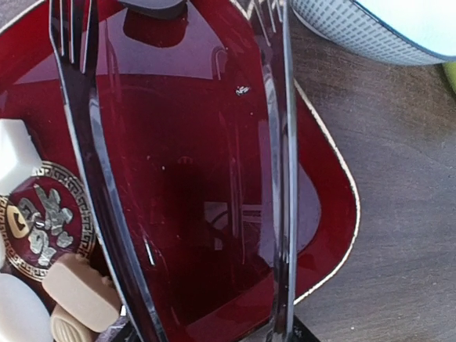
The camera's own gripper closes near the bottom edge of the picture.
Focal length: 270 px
the white bowl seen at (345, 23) vertical misalignment, end effector frame (mm; use signs: + is up)	+108
sideways alignment to the white bowl (mm; positive means right)	+43
forward reach from the jaw tips to the white bowl (mm)	21
